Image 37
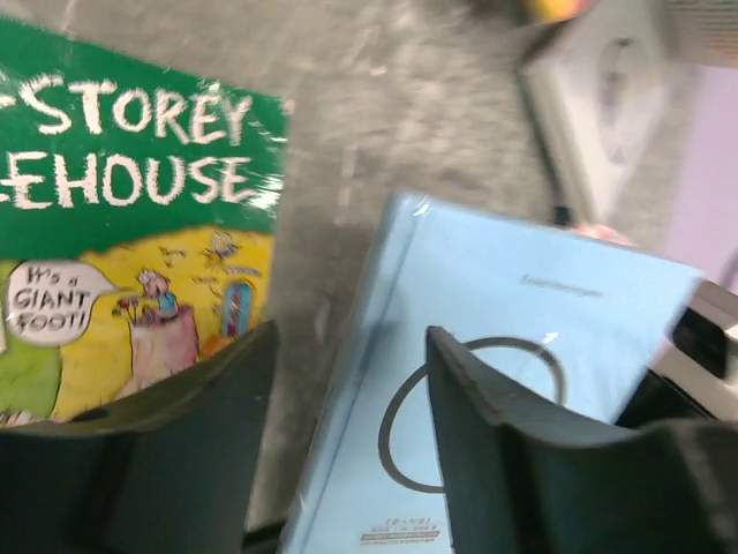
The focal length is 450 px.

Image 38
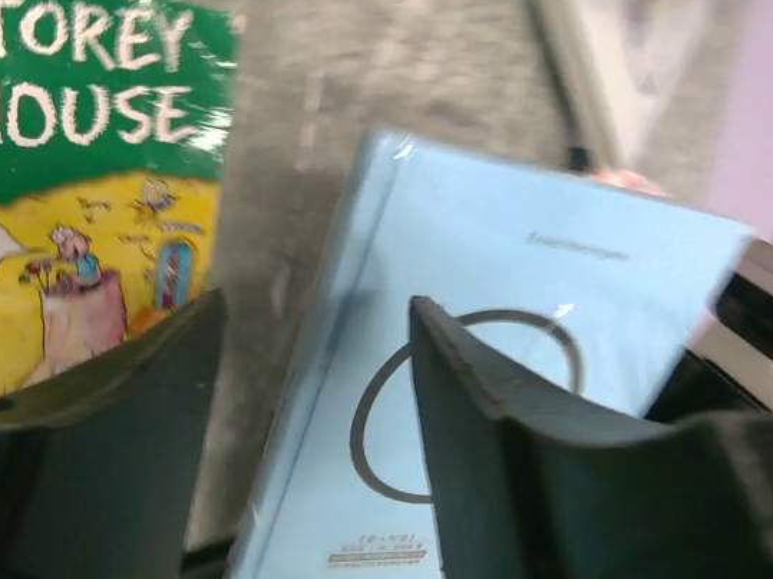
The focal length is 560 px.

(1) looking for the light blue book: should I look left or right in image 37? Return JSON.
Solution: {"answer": "right"}
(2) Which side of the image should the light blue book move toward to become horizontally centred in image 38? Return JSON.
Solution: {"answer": "left"}
